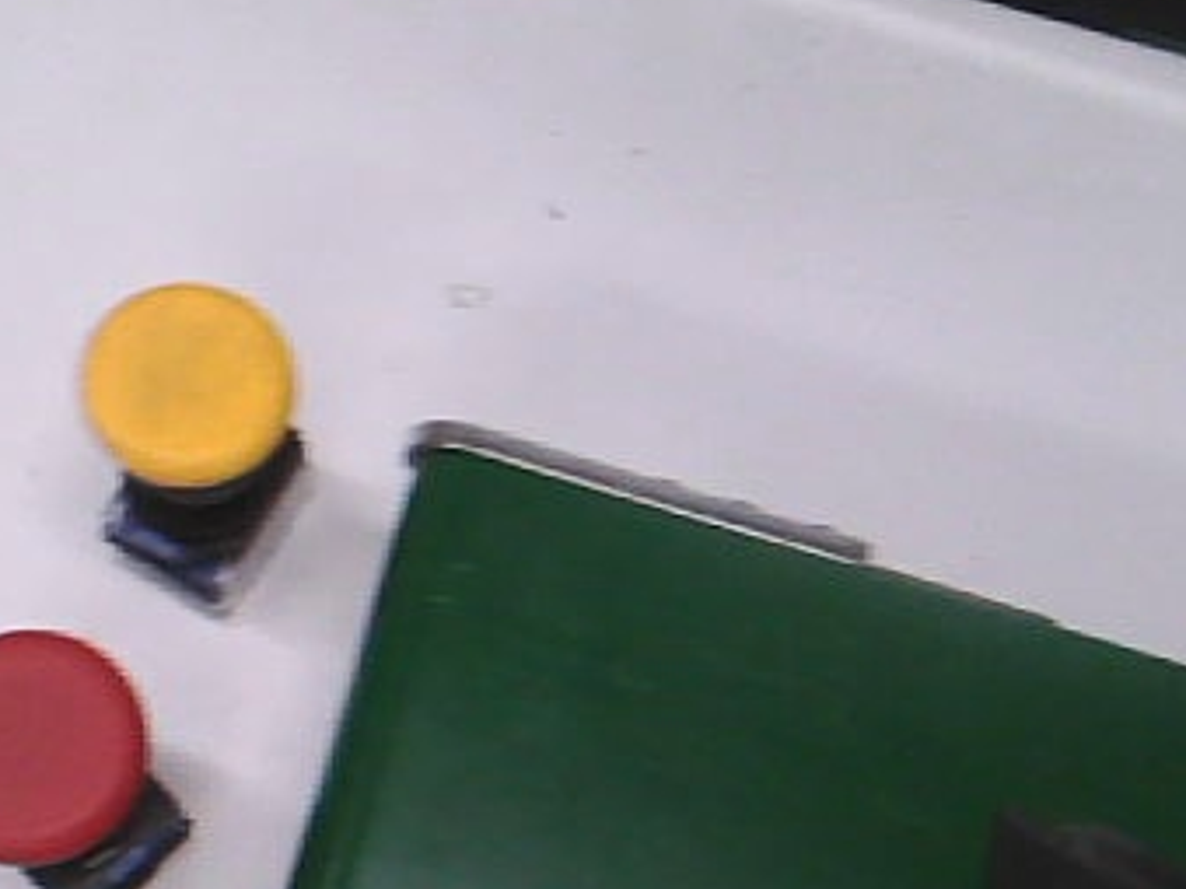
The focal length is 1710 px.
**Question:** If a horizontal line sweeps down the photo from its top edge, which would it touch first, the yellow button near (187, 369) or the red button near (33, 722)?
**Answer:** The yellow button

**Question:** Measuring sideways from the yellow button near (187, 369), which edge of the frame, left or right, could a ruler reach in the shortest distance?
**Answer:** Left

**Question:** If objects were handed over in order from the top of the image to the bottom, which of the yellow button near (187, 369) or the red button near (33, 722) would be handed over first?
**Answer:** The yellow button

